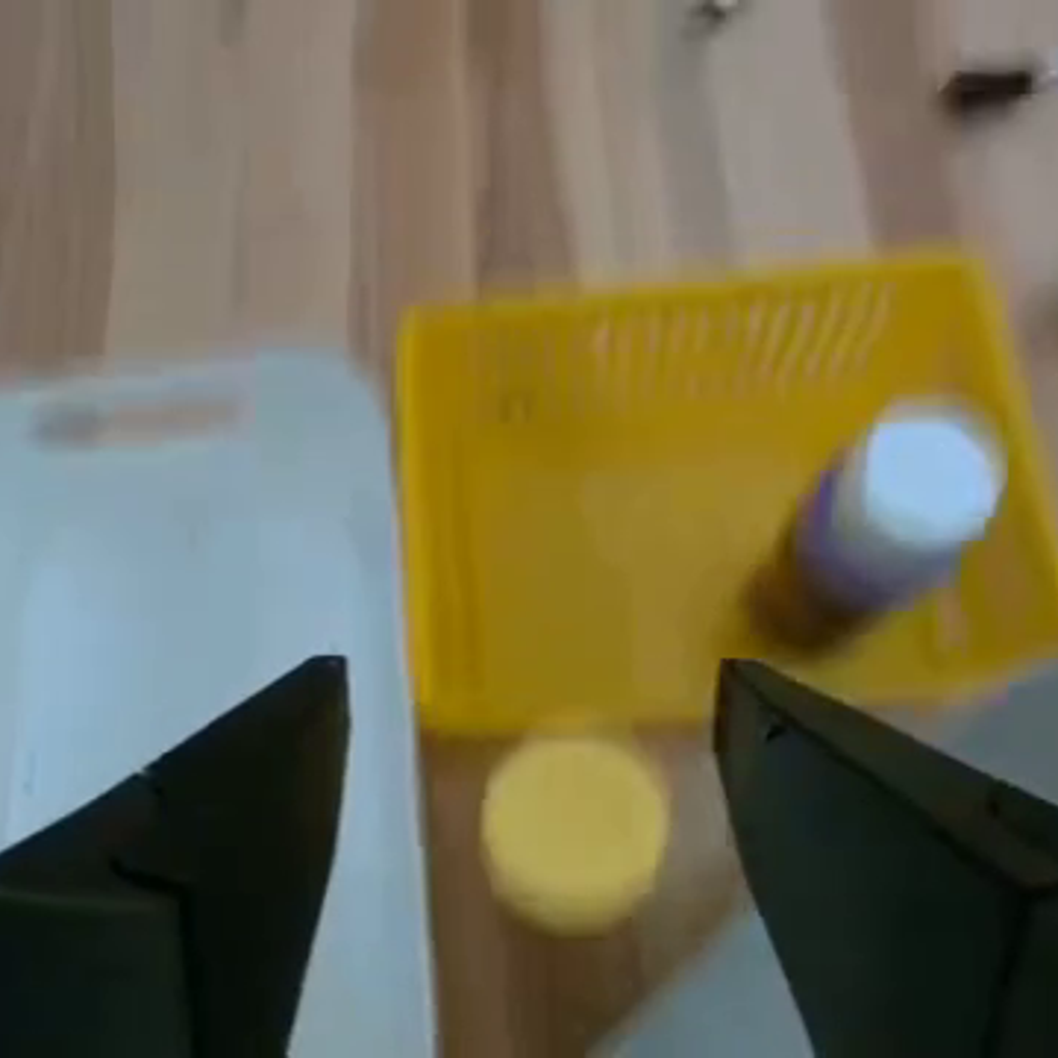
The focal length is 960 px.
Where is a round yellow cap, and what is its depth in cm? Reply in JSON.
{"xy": [577, 824], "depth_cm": 16.9}
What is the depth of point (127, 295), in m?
0.33
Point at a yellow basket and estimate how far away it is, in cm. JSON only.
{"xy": [630, 421], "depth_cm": 29.4}
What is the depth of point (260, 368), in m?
0.24
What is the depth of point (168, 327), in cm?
32.8
